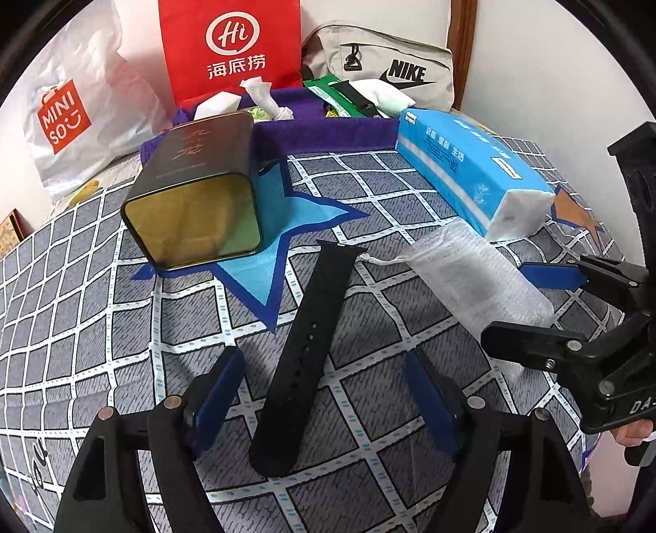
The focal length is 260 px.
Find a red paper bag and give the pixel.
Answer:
(233,46)

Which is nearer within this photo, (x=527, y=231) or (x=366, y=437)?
(x=366, y=437)

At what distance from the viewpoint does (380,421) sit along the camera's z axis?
0.10 metres

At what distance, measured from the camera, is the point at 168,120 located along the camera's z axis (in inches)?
12.81

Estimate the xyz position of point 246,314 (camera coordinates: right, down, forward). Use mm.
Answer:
(-43, 25, 129)

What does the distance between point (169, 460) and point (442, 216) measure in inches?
8.86

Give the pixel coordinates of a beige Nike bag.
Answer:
[394, 67]

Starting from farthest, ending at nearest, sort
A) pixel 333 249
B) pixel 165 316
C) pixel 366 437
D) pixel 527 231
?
pixel 527 231, pixel 333 249, pixel 165 316, pixel 366 437

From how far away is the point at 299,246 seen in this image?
16.1 cm

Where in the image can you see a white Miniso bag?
[67, 117]

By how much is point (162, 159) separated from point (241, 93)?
1.022 feet

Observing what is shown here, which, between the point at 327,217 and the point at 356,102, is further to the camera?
the point at 356,102

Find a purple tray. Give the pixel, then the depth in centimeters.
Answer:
(329, 133), 23.5 centimeters

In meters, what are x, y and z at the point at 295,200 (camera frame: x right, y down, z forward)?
(-0.025, -0.051, 0.193)

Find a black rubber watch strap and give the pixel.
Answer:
(306, 348)

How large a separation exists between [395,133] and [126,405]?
0.33m

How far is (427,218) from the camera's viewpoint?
19.3 centimetres

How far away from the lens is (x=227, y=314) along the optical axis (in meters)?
0.13

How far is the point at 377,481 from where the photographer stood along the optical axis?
0.258 ft

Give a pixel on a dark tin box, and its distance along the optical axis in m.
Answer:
(200, 192), 0.115 m

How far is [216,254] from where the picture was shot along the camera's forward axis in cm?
15.3

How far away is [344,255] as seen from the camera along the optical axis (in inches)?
6.13

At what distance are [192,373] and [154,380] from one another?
0.02 metres
